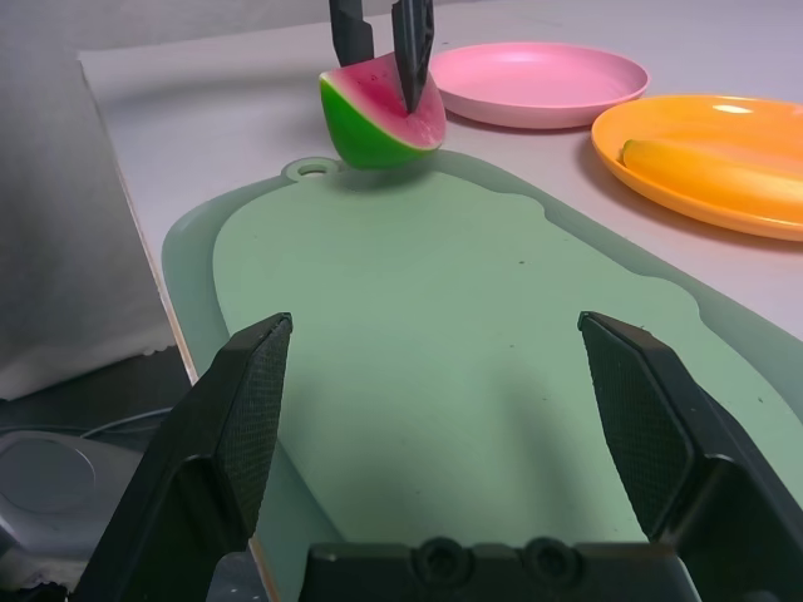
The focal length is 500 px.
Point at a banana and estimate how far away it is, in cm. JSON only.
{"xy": [712, 178], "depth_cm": 26.6}
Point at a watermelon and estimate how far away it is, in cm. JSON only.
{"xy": [374, 134], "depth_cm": 26.3}
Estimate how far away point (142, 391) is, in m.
1.02
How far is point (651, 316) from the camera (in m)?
0.22
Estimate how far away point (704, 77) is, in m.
0.47
